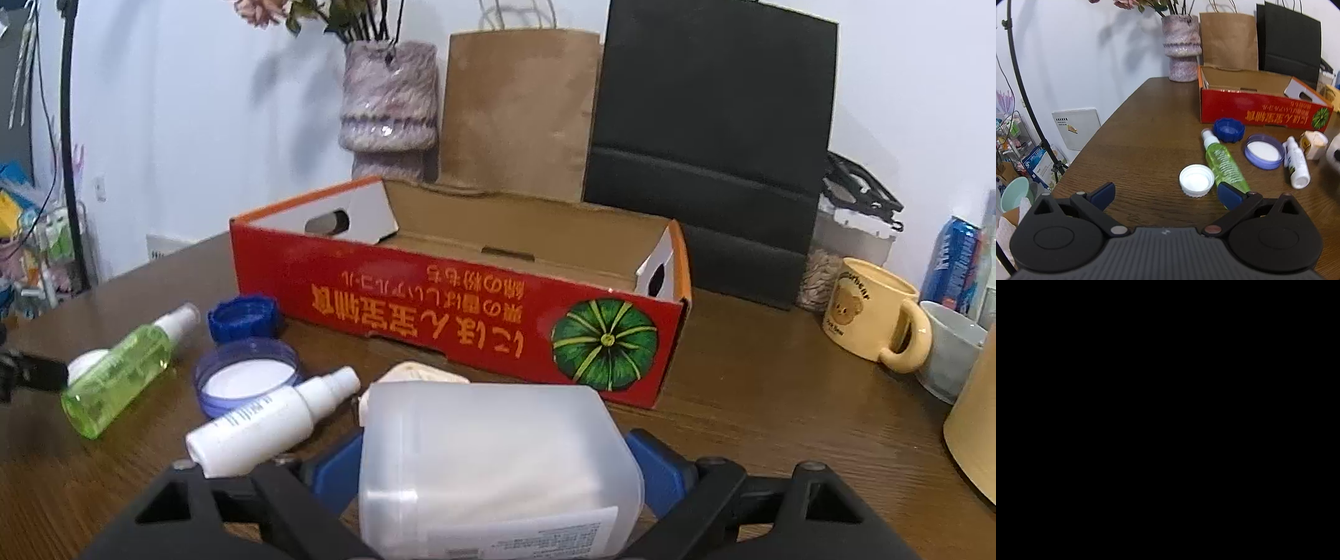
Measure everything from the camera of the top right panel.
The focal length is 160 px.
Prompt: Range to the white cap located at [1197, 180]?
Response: ~17.9 centimeters

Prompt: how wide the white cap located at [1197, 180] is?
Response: ~4.1 centimeters

